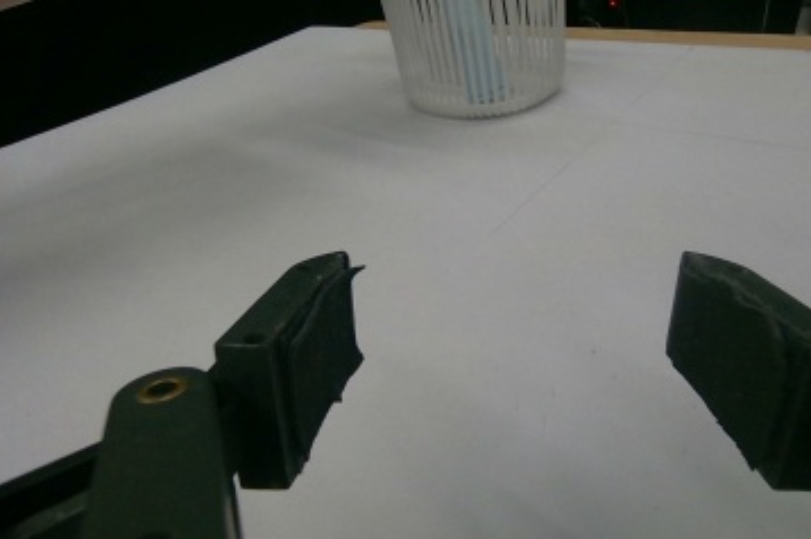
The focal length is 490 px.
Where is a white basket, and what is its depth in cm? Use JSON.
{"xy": [479, 48], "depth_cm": 30.7}
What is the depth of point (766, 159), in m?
0.25
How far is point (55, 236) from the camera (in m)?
0.31
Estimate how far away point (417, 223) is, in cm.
25.6
